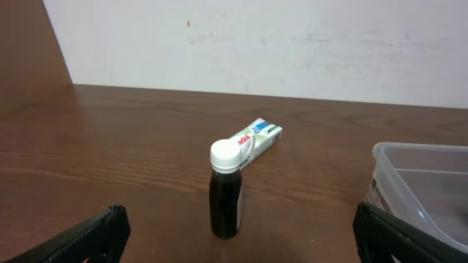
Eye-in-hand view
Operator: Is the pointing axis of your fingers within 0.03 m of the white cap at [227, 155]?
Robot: no
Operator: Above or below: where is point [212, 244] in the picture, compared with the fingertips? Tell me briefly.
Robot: In the picture, point [212, 244] is below the fingertips.
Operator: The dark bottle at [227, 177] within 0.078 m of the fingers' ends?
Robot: no
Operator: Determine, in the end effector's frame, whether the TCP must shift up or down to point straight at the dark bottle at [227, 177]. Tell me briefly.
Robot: You'd move down.
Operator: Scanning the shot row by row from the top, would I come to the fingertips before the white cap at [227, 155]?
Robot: No.
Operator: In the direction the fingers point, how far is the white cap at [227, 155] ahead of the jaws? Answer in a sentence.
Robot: The fingertips would come level with the white cap at [227, 155] after a forward move of 5 in.
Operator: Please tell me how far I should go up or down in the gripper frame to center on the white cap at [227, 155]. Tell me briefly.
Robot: It's 2 in down in the gripper's frame.
